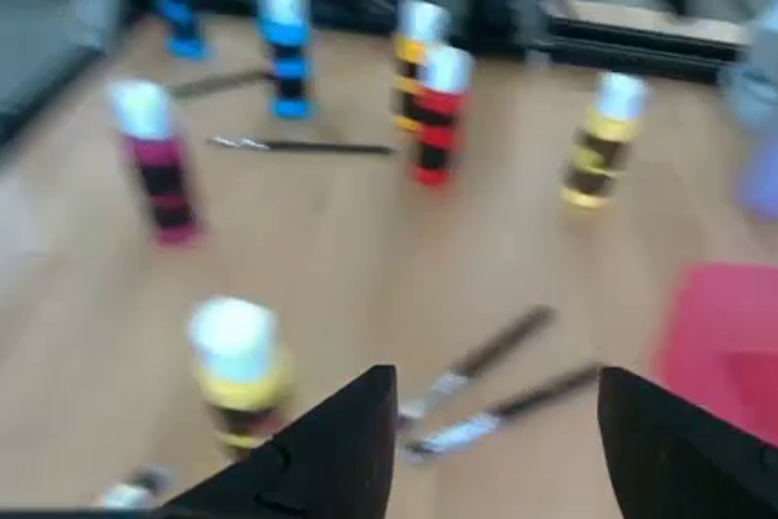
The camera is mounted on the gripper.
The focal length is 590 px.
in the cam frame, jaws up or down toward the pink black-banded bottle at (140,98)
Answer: up
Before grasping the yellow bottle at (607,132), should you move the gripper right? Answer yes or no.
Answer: yes
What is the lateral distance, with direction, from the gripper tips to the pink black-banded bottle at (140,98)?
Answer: 18.1 cm left
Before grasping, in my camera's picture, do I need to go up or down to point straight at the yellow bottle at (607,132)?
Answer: up
